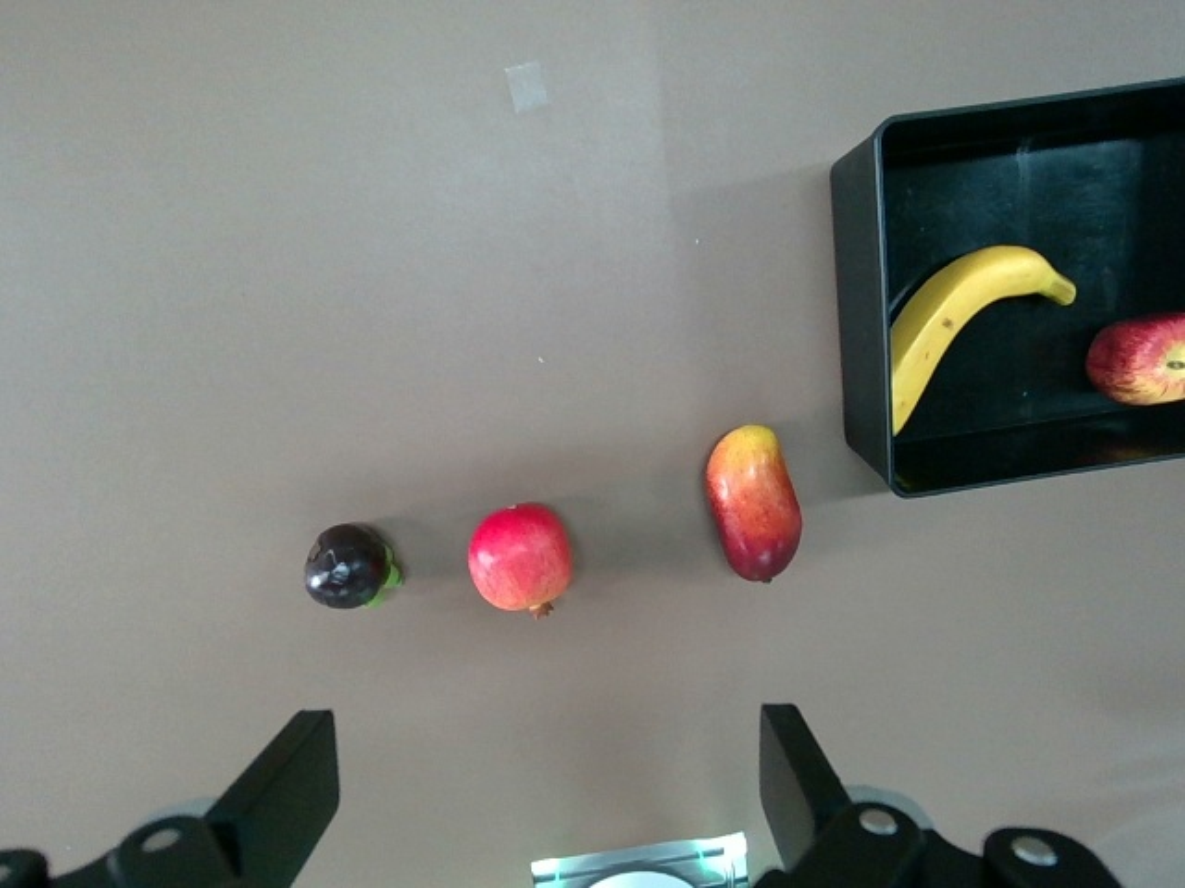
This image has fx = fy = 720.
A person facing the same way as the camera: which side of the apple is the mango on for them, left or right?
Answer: left
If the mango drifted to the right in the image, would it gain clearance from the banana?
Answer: no
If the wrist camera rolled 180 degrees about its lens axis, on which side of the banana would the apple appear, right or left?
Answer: left
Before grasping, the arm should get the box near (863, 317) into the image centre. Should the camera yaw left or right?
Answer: right
